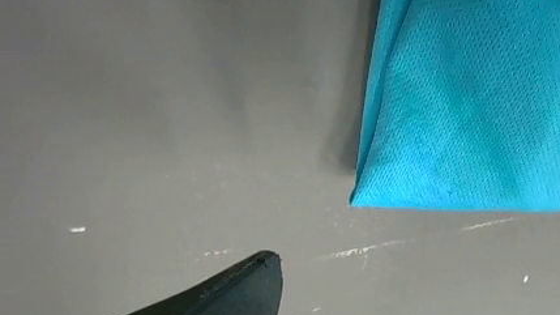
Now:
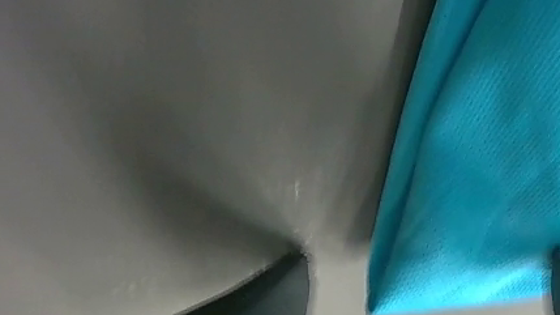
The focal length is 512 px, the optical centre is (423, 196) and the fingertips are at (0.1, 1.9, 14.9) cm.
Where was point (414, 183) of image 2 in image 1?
[383, 106]
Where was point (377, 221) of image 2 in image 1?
[361, 133]
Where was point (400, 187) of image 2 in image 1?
[374, 109]
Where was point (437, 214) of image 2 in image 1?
[398, 128]
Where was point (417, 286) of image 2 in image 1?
[388, 186]
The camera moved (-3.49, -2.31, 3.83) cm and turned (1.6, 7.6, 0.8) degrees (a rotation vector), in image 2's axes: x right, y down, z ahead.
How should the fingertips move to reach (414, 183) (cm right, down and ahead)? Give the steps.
Match in image 1: (383, 106)
Lens distortion: small
Corrected for the turn = (383, 106) rotated by (-1.6, -7.6, -0.8) degrees = (313, 120)
Shift in x = 313 - 414 = -101 px
Pixels from centre = 313 - 423 = -110 px
Depth = (focal length * move right - pixels from centre * move ahead) / shift = (512 * (-3.49) - (-110) * 3.83) / (-101) = (-1786.88 - (-421.3)) / (-101) = -1365.58 / (-101) = 13.5 cm
Right of the camera = (x - centre x) * depth / focal length = (414 - 423) * 13.5 / 512 = -0.2 cm
Down from the camera = (y - centre y) * depth / focal length = (183 - 196) * 13.5 / 512 = -0.3 cm
From the fingertips = (right, down, depth) - fingertips = (-0.2, -0.3, 13.5) - (0.1, 1.9, 14.9) = (-0.3, -2.2, -1.4) cm
Is that point where the fingertips would close? no
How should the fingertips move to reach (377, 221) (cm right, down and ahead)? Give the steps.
Match in image 1: (361, 133)
Lens distortion: small
Corrected for the turn = (361, 133) rotated by (-1.6, -7.6, -0.8) degrees = (290, 147)
Shift in x = 290 - 377 = -87 px
Pixels from centre = 290 - 423 = -133 px
Depth = (focal length * move right - pixels from centre * move ahead) / shift = (512 * (-3.49) - (-133) * 3.83) / (-87) = (-1786.88 - (-509.39)) / (-87) = -1277.49 / (-87) = 14.7 cm
Right of the camera = (x - centre x) * depth / focal length = (377 - 423) * 14.7 / 512 = -1.3 cm
Down from the camera = (y - centre y) * depth / focal length = (221 - 196) * 14.7 / 512 = 0.7 cm
From the fingertips = (right, down, depth) - fingertips = (-1.3, 0.7, 14.7) - (0.1, 1.9, 14.9) = (-1.4, -1.2, -0.2) cm
Is that point where the fingertips would close? maybe
